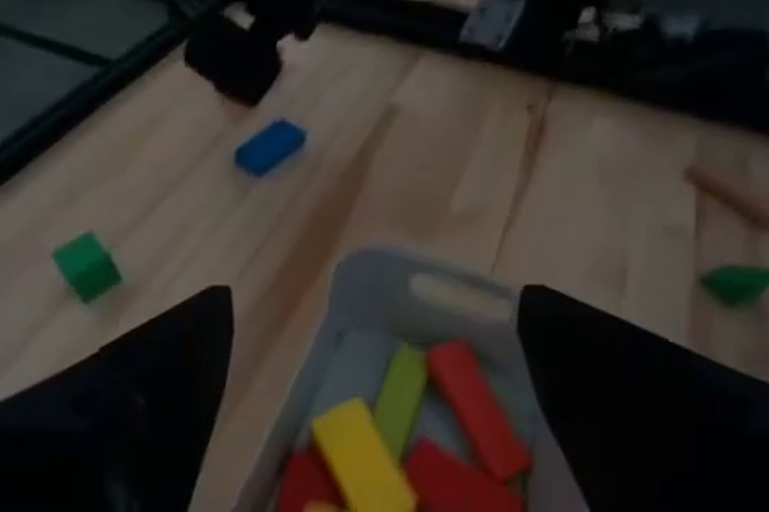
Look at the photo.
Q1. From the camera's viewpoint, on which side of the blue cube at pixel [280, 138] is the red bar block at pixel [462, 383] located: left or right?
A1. right

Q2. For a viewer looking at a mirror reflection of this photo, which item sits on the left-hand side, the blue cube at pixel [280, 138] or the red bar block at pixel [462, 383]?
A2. the red bar block

